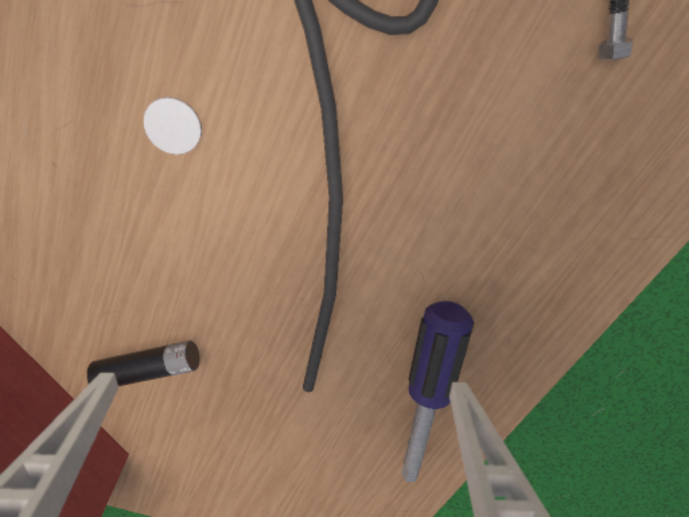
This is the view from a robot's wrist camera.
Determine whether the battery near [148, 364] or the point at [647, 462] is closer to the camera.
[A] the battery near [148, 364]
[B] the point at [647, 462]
A
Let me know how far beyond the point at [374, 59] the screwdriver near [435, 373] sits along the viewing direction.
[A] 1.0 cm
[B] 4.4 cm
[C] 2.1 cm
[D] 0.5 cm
B
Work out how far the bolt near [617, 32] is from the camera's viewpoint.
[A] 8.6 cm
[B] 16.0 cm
B
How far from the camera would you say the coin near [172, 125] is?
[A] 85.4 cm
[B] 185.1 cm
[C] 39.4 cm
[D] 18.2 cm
D
